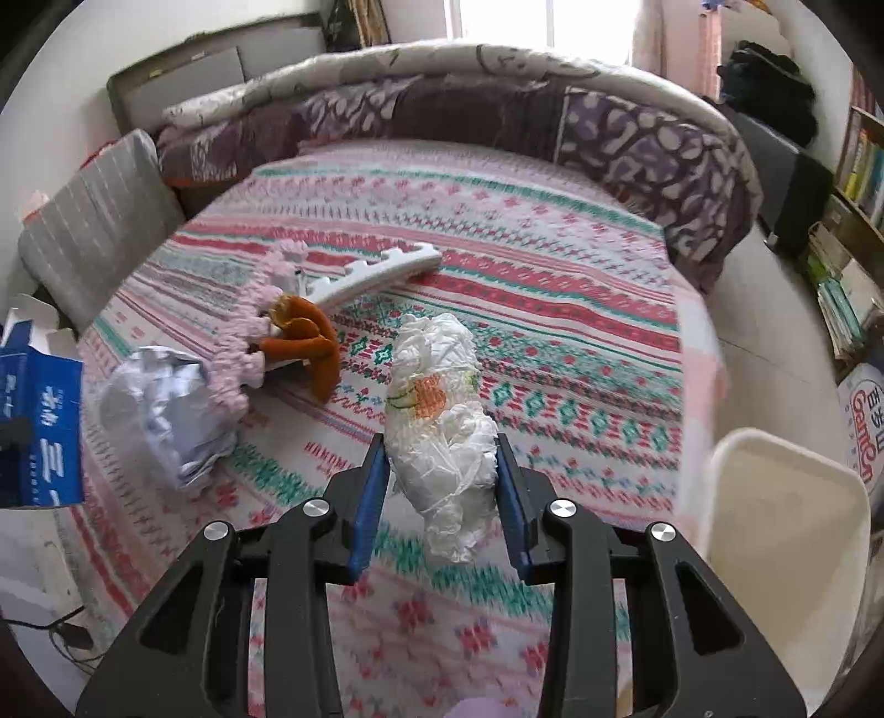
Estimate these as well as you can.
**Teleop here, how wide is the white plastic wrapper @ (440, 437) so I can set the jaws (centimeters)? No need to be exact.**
4

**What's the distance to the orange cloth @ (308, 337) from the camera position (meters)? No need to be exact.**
0.17

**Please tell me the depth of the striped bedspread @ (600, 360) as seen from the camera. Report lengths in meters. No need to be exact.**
0.18

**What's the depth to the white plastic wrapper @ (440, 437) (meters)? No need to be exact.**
0.10

